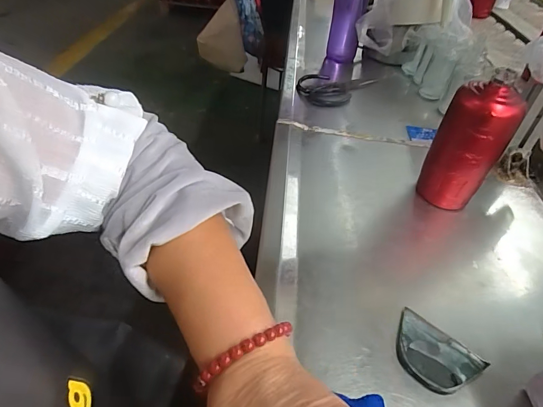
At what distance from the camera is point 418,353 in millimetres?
338

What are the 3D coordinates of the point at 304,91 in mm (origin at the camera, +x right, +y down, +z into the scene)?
(67, -225, 720)

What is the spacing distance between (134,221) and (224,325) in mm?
97

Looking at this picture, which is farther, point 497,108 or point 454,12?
point 454,12

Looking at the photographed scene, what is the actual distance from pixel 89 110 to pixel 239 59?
1.31 metres

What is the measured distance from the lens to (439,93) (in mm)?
753

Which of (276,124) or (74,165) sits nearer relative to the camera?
(74,165)

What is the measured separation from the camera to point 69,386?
0.21 m

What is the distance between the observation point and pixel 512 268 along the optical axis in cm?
43.8

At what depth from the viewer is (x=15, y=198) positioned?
9.32 inches

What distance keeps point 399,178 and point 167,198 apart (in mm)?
396

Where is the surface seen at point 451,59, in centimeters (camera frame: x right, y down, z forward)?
(37.9, -30.4, 73.9)

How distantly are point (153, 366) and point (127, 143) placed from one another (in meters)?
0.28

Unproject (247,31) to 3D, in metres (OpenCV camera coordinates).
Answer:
(-0.091, -0.668, 1.401)

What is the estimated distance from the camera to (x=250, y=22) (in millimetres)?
1371

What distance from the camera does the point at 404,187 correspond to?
0.54 metres

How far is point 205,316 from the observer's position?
0.24 meters

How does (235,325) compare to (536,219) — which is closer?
(235,325)

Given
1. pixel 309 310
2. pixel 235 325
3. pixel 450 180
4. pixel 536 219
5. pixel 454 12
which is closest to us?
pixel 235 325

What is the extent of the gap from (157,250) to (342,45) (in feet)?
2.48

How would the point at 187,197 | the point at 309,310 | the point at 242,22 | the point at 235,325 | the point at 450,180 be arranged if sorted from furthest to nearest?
1. the point at 242,22
2. the point at 450,180
3. the point at 309,310
4. the point at 187,197
5. the point at 235,325

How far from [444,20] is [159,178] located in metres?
0.75

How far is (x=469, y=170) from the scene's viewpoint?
0.46 m
